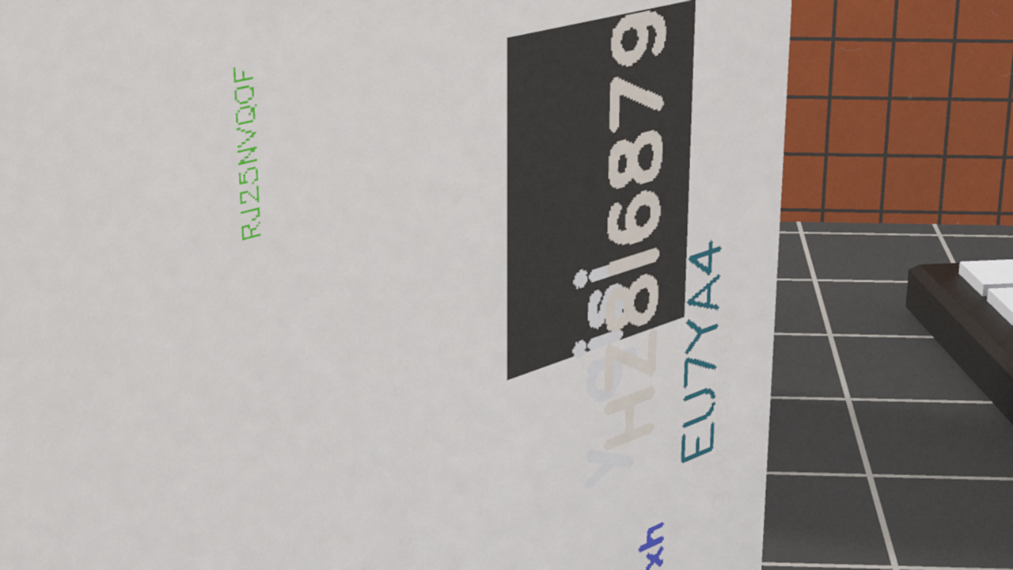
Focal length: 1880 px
Query: What's the camera's distance to pixel (x=232, y=84)?
A. 277 millimeters
B. 861 millimeters
C. 157 millimeters
D. 489 millimeters
Result: C
Query: Along the viewing direction, how far away is pixel (x=61, y=283)?
A. 221 millimeters
B. 151 millimeters
C. 322 millimeters
Result: B
Query: What depth does the camera see pixel (x=281, y=107) at?
A. 161 millimeters
B. 76 millimeters
Result: A
Query: How far into the scene is pixel (x=210, y=11), counting from the camera?
A. 78 millimeters
B. 154 millimeters
Result: B
Query: Given pixel (x=961, y=247) and pixel (x=721, y=52), return the one closer to the camera.
A. pixel (x=721, y=52)
B. pixel (x=961, y=247)
Result: A
Query: For this image, determine the depth of pixel (x=433, y=405).
A. 345 millimeters
B. 183 millimeters
C. 97 millimeters
Result: B
